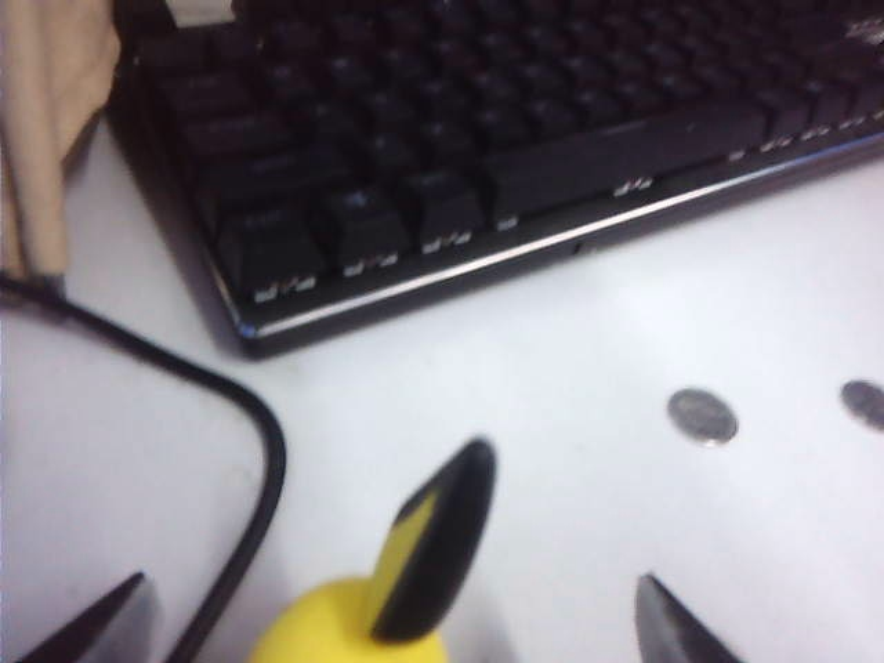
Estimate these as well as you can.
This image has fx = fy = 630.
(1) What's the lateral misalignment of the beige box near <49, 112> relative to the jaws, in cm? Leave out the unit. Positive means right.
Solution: -8.9
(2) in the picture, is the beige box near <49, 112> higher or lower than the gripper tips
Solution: higher
